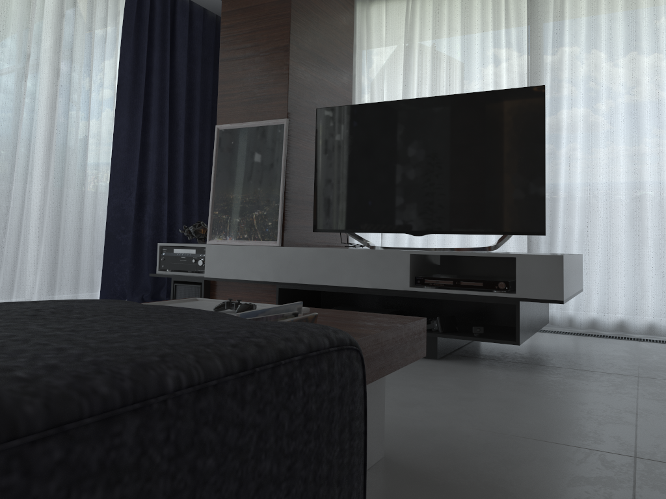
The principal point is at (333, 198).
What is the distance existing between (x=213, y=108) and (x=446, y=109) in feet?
9.41

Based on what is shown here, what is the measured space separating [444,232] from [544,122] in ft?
2.29

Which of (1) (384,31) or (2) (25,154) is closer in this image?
(2) (25,154)

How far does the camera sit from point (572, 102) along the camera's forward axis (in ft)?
12.7

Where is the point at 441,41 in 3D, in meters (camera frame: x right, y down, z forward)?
(0.83, -1.19, 4.38)

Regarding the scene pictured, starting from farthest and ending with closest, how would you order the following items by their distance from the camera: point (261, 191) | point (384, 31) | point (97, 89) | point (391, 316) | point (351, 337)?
point (384, 31) > point (97, 89) > point (261, 191) > point (391, 316) > point (351, 337)

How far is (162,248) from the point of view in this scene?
11.6ft

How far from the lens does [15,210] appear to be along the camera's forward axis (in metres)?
3.56

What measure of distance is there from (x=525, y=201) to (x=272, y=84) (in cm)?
151

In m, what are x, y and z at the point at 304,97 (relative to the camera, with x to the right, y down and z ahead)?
(-0.17, -0.59, 3.33)

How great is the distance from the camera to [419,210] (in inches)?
115

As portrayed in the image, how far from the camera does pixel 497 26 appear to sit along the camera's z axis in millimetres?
4135

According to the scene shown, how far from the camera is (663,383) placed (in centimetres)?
232

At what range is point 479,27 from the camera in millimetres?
4282

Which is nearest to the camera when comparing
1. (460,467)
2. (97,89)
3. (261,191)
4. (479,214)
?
(460,467)

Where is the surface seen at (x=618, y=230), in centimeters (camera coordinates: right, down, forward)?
(183, 21, 369)

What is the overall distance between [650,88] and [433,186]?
6.02ft

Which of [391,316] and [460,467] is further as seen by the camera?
[391,316]

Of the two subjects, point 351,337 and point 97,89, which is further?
point 97,89

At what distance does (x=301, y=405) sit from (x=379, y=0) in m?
4.77

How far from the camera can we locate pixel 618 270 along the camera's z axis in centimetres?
367

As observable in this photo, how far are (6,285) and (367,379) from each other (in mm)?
3089

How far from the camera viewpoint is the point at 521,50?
4070 mm
